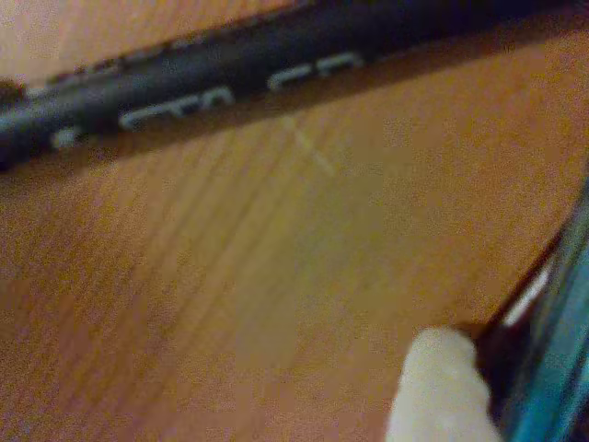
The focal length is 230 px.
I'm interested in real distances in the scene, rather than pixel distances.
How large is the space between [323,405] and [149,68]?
0.468 feet

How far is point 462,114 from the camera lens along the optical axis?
0.260ft

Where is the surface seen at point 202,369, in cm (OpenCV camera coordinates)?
(-3.5, 6.2, 9.4)

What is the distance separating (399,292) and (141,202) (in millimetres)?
105

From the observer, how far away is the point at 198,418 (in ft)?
0.318

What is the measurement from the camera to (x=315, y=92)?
3.15 inches

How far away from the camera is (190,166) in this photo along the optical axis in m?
0.084

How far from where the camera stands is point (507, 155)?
3.17 inches

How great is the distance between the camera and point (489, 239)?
0.084m

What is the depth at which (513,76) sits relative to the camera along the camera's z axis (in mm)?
77

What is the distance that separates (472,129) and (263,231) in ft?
0.274

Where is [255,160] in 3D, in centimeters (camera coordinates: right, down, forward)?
(-1.2, -2.2, 8.4)

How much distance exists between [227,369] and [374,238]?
0.262 ft

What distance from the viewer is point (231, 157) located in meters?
0.084
